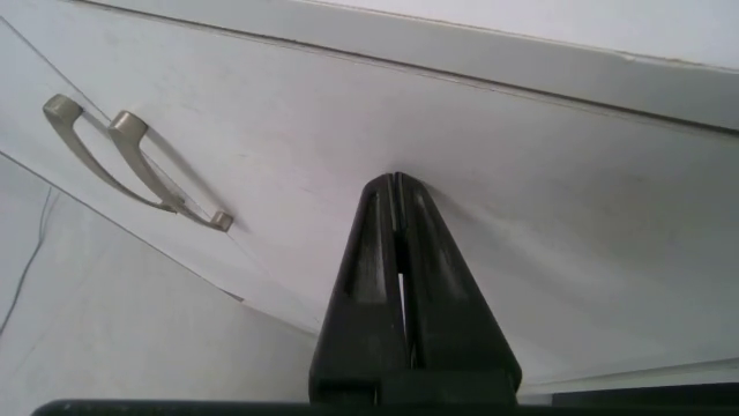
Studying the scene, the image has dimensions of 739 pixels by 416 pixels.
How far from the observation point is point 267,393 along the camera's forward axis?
32.15 inches

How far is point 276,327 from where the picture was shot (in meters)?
0.86

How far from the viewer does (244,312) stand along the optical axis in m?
0.89
